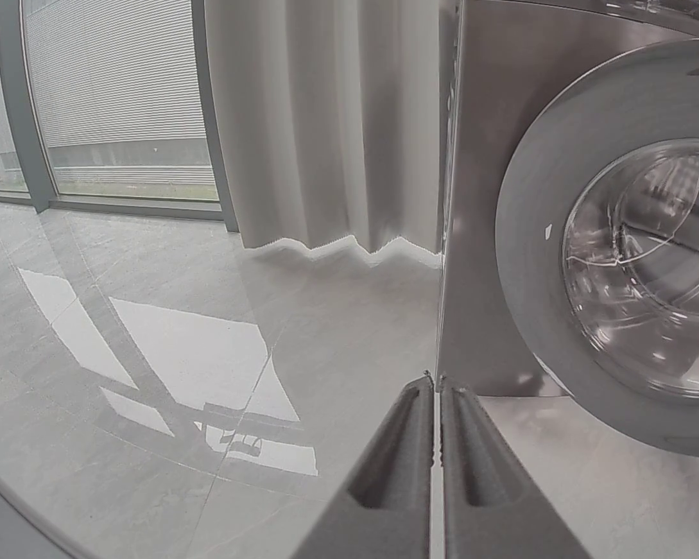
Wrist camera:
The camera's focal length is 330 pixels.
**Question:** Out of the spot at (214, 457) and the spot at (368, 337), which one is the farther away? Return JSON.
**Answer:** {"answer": "spot at (368, 337)"}

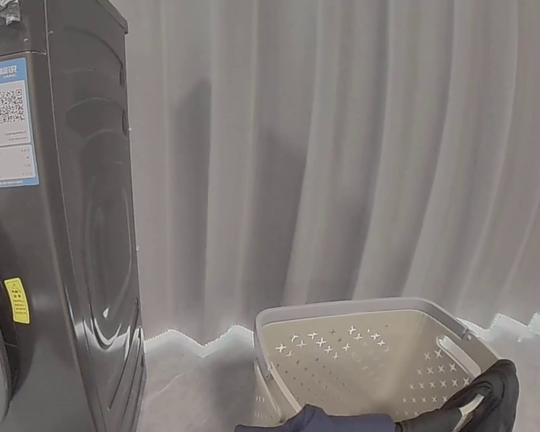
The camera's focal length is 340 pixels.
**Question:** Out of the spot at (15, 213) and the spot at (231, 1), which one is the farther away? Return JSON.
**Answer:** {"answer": "spot at (231, 1)"}

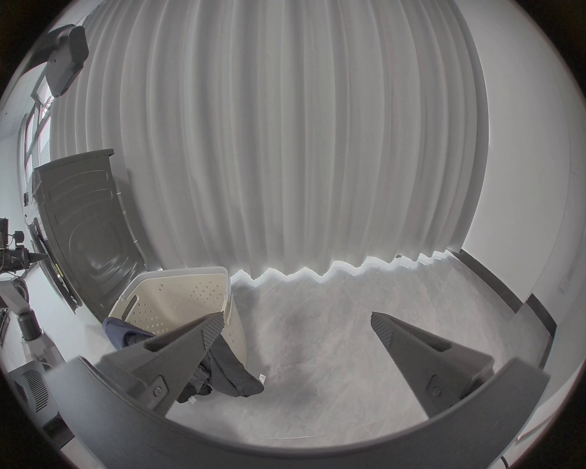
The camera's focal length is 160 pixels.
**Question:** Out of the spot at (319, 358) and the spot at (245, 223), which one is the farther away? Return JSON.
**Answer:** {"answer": "spot at (245, 223)"}

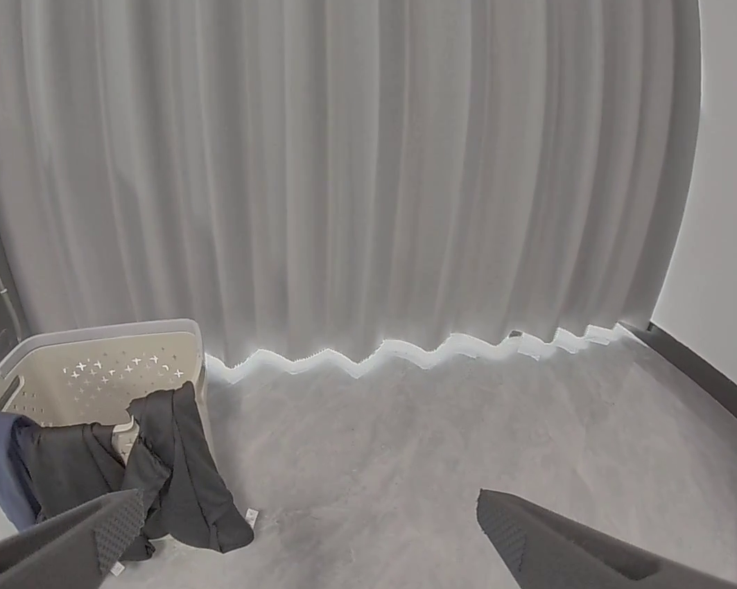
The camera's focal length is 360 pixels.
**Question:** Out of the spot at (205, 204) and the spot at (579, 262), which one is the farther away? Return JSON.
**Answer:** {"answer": "spot at (579, 262)"}

